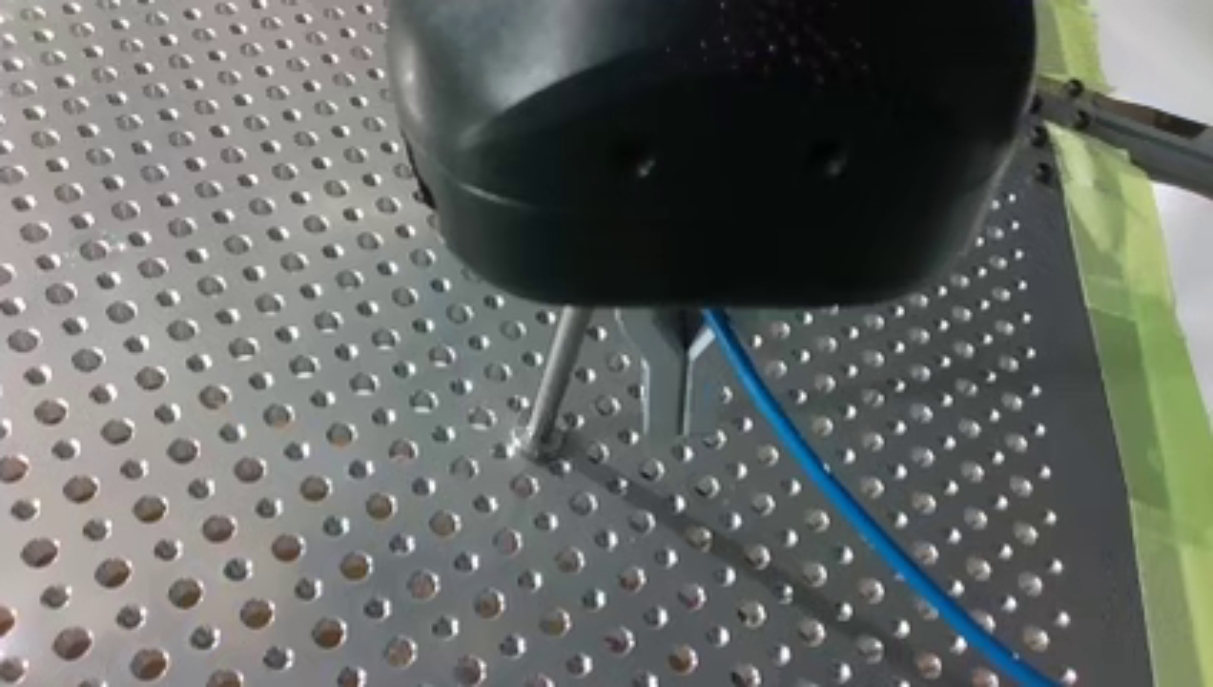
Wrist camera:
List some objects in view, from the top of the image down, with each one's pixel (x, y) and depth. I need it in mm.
green tape: [1065, 30], 543 mm
gray metal bar: [1171, 150], 496 mm
metal rod: [567, 339], 244 mm
green tape: [1160, 419], 369 mm

